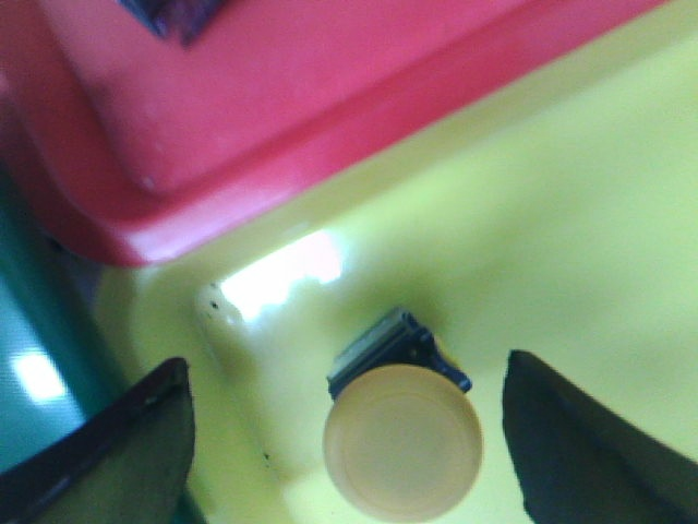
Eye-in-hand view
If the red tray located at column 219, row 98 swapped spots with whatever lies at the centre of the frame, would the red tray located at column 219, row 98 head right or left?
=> Right.
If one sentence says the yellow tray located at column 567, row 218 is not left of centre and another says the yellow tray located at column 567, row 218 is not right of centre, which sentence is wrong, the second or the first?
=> The second.
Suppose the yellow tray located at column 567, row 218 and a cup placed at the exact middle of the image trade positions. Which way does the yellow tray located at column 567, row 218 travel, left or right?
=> Left.
